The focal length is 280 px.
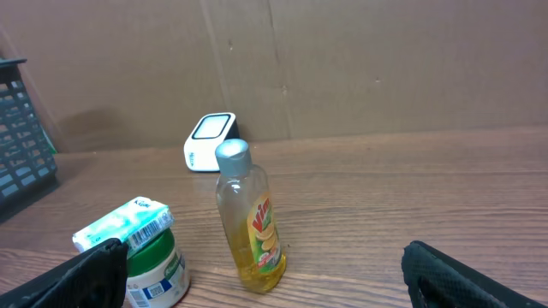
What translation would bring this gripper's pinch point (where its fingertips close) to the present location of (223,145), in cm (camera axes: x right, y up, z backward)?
(-4.3, 4.1, -15.3)

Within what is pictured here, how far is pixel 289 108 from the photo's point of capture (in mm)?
621

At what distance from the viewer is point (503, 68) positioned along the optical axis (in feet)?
1.583

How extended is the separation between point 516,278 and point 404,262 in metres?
0.259

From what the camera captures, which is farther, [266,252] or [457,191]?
[457,191]

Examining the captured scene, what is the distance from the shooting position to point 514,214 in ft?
1.076

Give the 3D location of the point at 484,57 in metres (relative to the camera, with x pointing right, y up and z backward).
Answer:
(0.374, 0.167, -0.483)

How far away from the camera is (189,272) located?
338mm

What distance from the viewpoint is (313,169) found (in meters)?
0.506

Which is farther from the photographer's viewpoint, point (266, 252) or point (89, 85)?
point (89, 85)

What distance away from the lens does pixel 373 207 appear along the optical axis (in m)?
0.384

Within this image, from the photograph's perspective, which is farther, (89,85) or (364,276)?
(89,85)

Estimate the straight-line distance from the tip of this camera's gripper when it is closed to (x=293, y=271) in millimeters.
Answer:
240

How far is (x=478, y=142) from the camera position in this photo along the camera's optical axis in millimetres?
488

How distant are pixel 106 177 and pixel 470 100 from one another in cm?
78.7

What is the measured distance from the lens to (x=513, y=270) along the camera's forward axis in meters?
0.265

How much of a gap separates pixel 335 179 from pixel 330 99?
20.0 centimetres

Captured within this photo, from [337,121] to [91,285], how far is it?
0.573m

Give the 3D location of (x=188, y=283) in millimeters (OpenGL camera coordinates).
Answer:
(-95, -150, -316)

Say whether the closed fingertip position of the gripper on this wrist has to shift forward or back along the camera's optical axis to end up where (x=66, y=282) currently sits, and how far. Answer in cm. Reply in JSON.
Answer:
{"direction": "back", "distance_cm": 2.7}

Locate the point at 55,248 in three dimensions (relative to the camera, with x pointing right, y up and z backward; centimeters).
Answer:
(-34.0, -15.1, -43.2)

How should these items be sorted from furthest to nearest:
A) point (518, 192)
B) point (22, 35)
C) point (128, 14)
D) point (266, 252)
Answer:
point (22, 35) → point (128, 14) → point (518, 192) → point (266, 252)

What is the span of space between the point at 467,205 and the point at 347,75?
31.9 cm

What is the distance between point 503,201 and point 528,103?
269 millimetres

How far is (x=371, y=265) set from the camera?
300 mm

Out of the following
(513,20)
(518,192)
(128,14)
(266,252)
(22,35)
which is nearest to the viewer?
(266,252)

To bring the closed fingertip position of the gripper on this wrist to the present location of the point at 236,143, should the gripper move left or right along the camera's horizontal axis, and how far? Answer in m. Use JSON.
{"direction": "left", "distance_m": 0.031}
